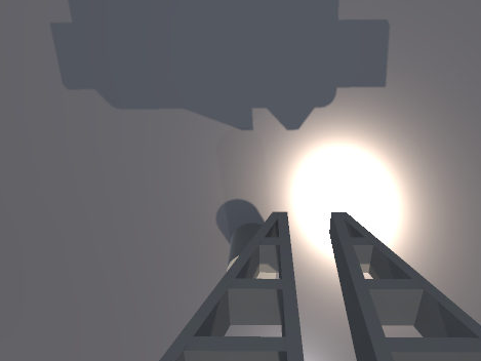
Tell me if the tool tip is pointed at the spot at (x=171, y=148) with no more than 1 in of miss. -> no
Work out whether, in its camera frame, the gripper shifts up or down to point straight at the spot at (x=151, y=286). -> down
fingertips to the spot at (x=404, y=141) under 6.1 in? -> yes
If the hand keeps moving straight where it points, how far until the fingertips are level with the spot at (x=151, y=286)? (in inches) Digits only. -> 1.4
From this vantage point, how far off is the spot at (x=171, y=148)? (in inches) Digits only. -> 6.3
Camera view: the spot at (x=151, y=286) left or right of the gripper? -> left
